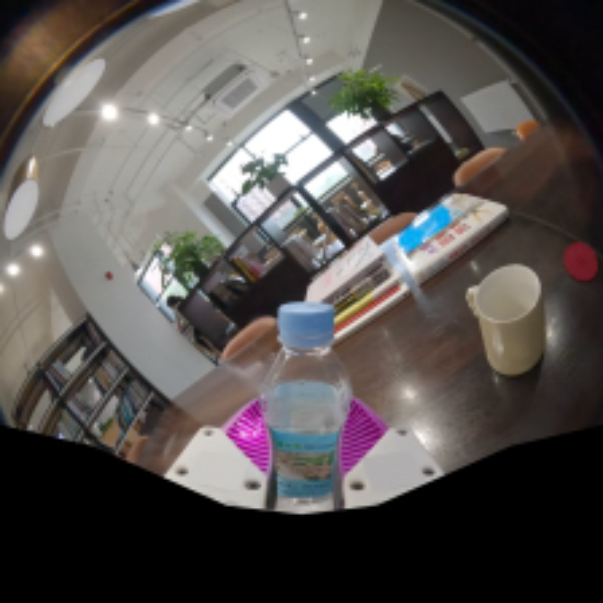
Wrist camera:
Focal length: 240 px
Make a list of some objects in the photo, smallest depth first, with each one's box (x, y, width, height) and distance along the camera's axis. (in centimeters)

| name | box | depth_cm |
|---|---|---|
| orange chair | [369, 213, 48, 32] | 76.0 |
| orange chair | [221, 318, 56, 43] | 103.7 |
| orange chair | [127, 436, 21, 27] | 111.2 |
| green potted plant | [242, 153, 46, 41] | 164.8 |
| green potted plant | [153, 232, 70, 56] | 174.8 |

